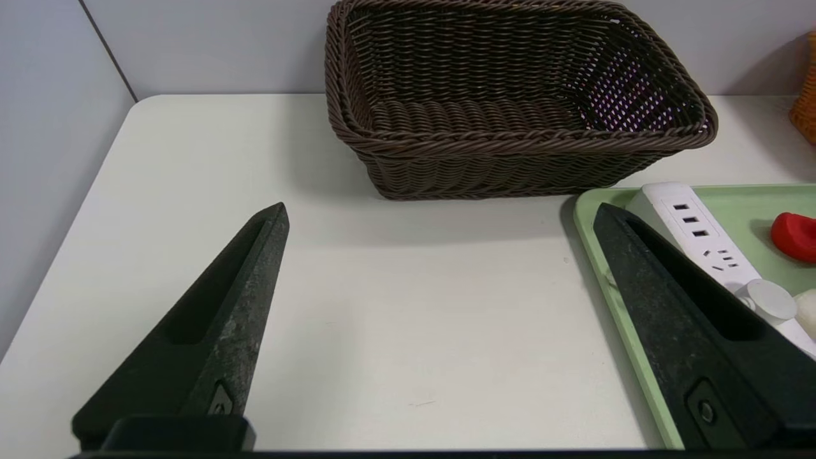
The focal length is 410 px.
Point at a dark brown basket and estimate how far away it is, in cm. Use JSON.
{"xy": [502, 97], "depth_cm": 45.6}
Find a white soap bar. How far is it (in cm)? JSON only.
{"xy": [806, 298], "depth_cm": 30.5}
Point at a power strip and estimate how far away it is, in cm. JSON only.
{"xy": [667, 204], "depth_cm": 34.3}
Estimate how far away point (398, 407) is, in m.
0.268
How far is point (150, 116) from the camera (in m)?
0.428
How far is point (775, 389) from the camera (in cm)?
6.3
